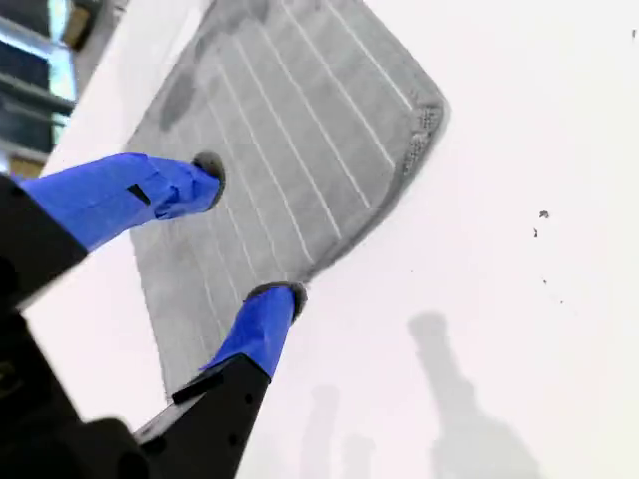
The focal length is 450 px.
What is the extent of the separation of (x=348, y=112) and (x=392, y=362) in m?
0.131

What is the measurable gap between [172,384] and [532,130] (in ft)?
0.884

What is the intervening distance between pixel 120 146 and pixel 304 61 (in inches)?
9.97

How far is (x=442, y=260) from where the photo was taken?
0.198m

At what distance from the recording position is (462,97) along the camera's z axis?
20.3 centimetres

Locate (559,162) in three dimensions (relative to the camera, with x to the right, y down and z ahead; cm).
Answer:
(9.1, -2.9, 17.2)

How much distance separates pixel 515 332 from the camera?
17.5 cm

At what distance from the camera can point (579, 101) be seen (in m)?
0.171

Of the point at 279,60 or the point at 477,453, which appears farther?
the point at 279,60

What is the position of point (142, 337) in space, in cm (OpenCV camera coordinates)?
(-13.6, 7.5, 35.0)

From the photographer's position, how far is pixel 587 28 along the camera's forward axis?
0.565 ft

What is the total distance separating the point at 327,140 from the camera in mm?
250

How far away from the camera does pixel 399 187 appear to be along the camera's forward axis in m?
0.215

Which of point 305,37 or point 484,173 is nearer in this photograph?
point 484,173

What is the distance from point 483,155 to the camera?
0.192m

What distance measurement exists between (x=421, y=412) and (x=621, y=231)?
0.106 meters

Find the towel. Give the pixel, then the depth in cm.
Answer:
[290,131], 27.2 cm
